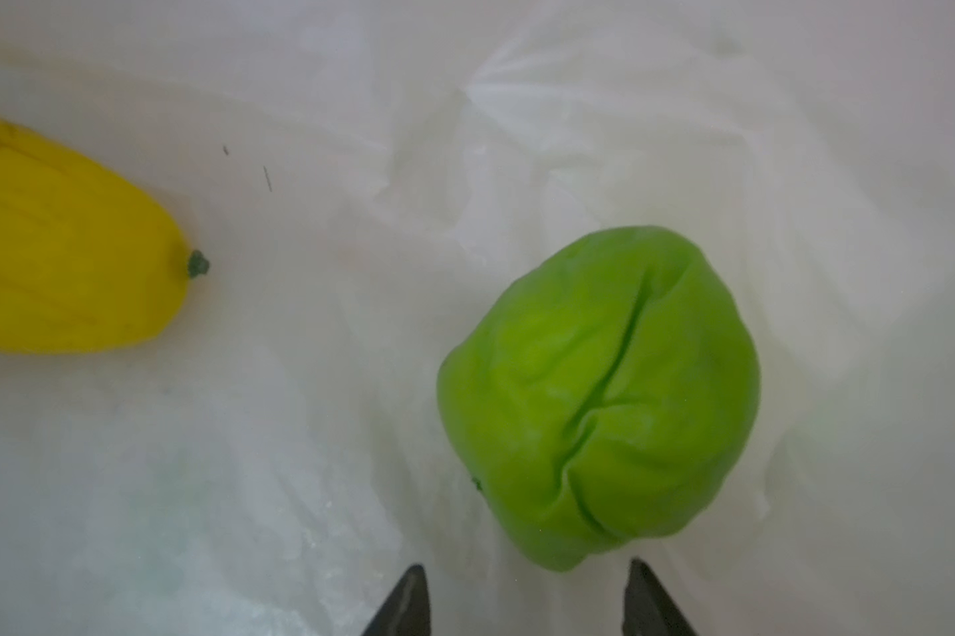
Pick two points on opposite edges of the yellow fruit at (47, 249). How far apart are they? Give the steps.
True size: about 5.2 cm
Opposite edges: (47, 138), (47, 353)
Apparent size = 353 - 138 = 215 px
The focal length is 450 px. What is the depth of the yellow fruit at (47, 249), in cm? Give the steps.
Distance from the camera = focal length * true size / apparent size = 450 * 5.2 / 215 = 10.9 cm
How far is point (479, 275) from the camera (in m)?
0.15
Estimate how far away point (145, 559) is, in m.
0.11
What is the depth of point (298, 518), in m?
0.12
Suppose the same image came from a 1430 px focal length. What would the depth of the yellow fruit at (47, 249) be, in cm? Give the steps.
Distance from the camera = focal length * true size / apparent size = 1430 * 5.2 / 215 = 34.6 cm
